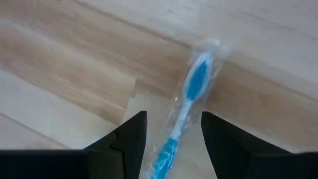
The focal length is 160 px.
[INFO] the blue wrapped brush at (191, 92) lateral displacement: Right 1.0 cm.
